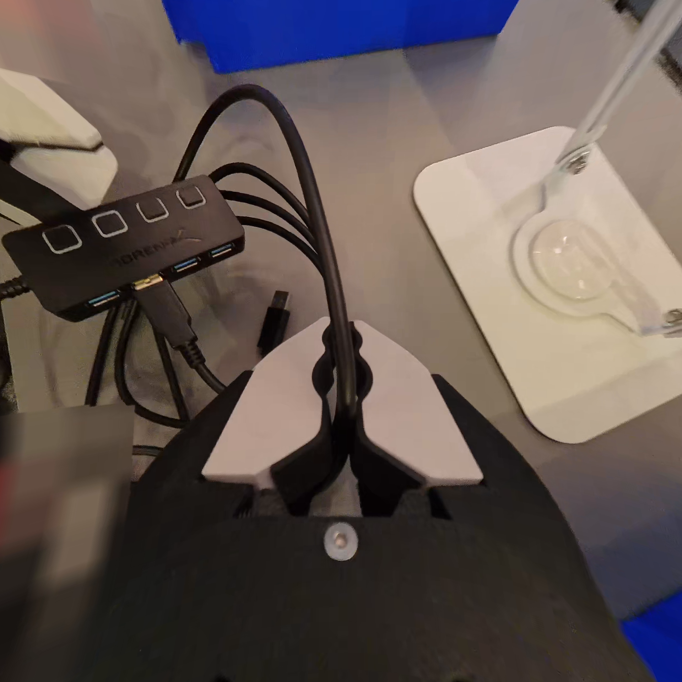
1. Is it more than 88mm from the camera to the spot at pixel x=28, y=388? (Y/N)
Y
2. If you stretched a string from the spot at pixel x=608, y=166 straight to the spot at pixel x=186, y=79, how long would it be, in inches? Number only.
14.0
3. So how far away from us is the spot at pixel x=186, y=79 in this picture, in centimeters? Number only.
23.8
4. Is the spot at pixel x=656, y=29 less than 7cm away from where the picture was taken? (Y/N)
N
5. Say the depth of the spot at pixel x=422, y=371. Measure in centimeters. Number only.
9.7
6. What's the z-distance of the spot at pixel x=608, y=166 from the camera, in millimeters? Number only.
236
